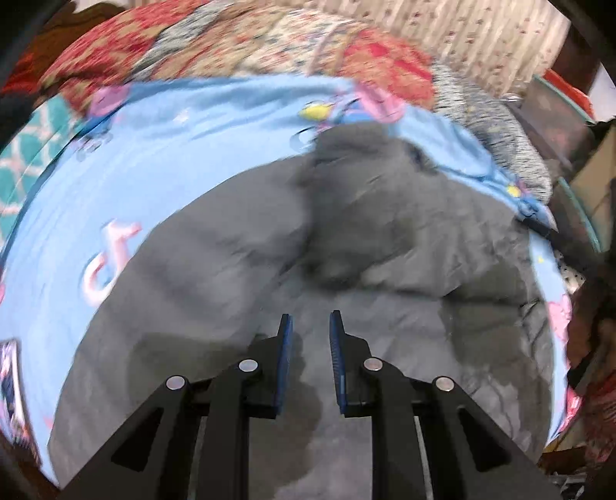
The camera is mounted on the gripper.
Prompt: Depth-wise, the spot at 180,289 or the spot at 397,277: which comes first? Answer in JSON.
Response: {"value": "spot at 180,289"}

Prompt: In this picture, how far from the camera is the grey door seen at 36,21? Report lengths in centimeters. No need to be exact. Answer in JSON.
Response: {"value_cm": null}

